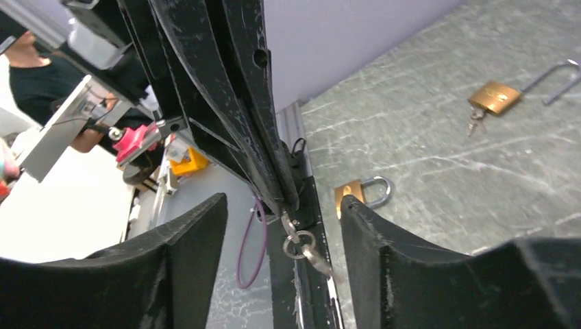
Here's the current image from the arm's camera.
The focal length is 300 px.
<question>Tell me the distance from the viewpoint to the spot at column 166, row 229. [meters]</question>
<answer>roughly 0.098 meters</answer>
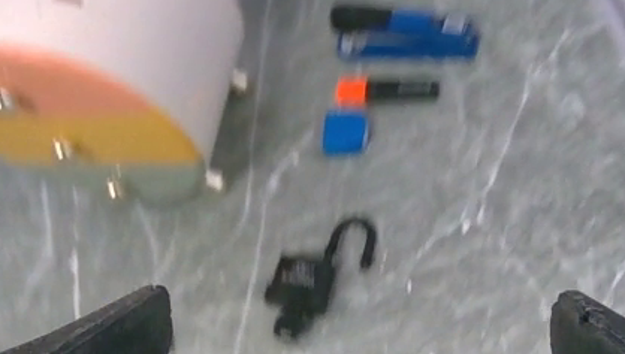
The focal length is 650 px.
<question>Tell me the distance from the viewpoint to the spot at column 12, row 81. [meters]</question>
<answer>roughly 0.531 meters</answer>
